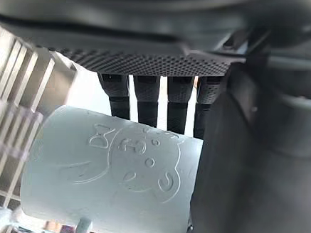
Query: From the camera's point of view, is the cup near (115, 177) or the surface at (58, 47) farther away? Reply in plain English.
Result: When the surface at (58, 47) and the cup near (115, 177) are compared by camera distance, the farther is the cup near (115, 177).
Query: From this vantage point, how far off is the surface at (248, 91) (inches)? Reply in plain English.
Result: Seen from the camera, the surface at (248, 91) lies at a depth of 1.9 in.
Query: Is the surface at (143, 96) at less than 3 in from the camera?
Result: No.
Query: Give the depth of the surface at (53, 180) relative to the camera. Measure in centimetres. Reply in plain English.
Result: The estimated depth of the surface at (53, 180) from the camera is 10.4 cm.
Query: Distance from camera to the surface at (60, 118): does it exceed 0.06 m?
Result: Yes.
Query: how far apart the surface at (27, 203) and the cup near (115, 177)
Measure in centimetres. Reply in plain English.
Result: The distance separating the surface at (27, 203) and the cup near (115, 177) is roughly 4.7 cm.
